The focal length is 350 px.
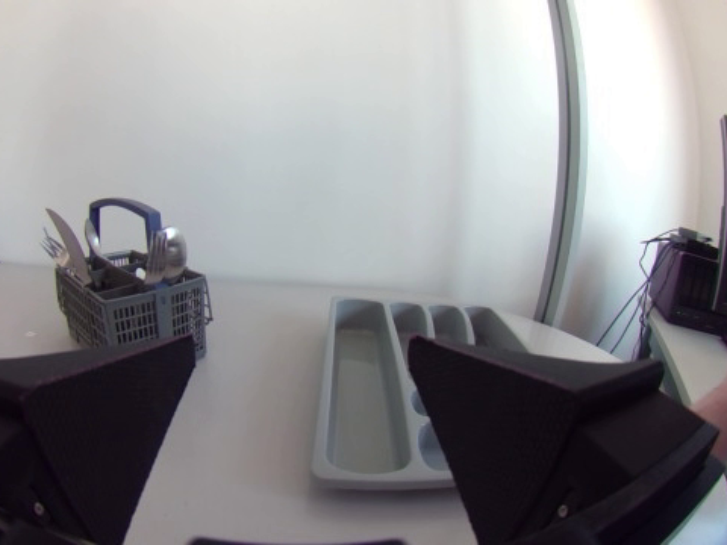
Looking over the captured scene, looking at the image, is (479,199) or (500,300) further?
(500,300)

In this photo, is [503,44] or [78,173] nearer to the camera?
[78,173]

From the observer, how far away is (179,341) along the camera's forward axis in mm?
88

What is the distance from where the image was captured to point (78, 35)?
506mm

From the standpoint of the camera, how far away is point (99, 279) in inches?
13.40

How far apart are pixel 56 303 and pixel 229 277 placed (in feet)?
1.356

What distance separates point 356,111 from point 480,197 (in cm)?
37.7

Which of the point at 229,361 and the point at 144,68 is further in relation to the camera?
the point at 144,68

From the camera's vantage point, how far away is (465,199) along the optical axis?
0.832 m

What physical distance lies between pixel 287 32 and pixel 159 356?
2.667 ft

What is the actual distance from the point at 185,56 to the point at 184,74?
0.159ft

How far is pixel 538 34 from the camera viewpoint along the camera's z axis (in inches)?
28.96

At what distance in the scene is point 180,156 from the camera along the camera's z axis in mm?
678

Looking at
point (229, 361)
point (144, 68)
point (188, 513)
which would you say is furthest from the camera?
point (144, 68)

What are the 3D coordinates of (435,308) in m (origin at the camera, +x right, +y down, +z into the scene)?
(0.121, 0.059, 0.568)

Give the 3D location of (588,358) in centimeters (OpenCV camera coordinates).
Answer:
(41.2, 15.5, 51.3)

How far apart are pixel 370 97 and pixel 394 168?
17.6 cm

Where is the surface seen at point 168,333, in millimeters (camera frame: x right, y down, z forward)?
(-227, 76, 357)

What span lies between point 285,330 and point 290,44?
0.627 m

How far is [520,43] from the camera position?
0.737m

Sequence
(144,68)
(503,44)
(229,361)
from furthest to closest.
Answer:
(503,44)
(144,68)
(229,361)

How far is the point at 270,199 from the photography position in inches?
29.41

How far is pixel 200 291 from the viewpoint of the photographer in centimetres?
39.1
